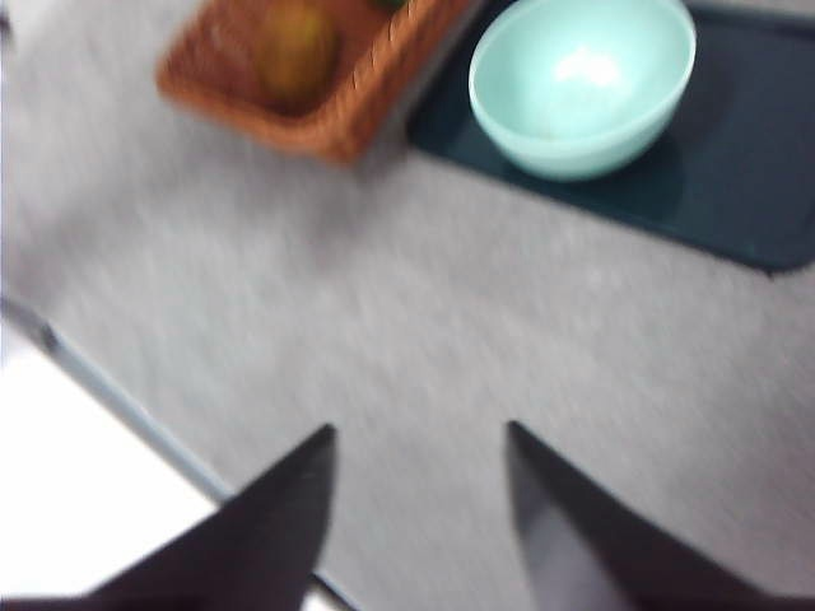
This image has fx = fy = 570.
Because of the plate at x=745, y=164, which side of the frame is the safe lane, right or left? left
To grab the bowl at x=581, y=80, should the gripper move toward the right or left side of the image? right
